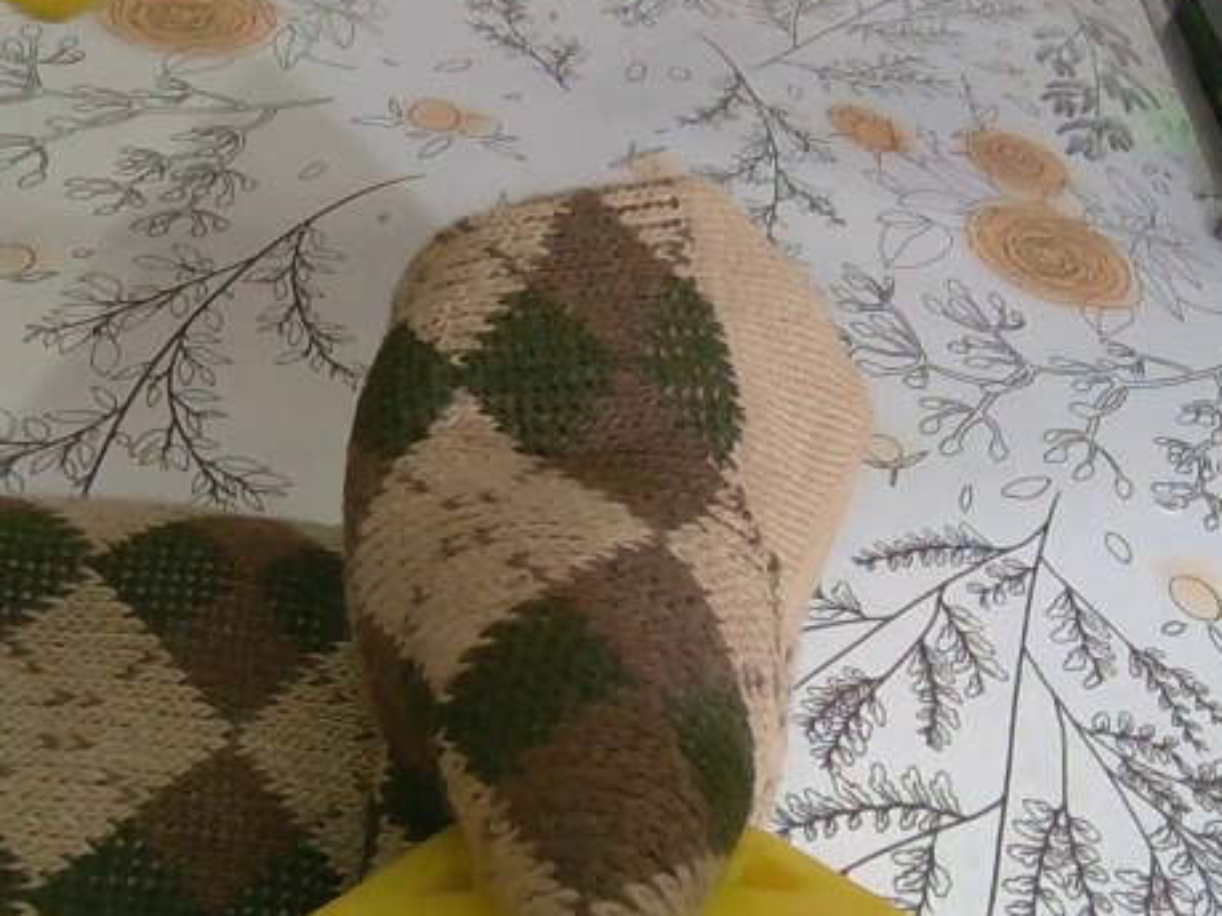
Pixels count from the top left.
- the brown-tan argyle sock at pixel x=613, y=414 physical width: 4.2 cm
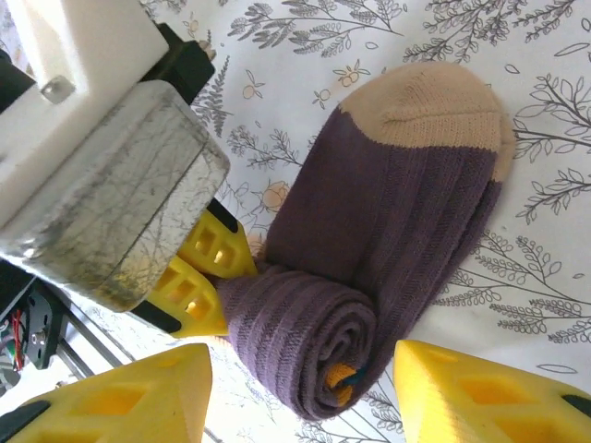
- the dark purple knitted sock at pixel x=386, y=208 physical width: 7.7 cm
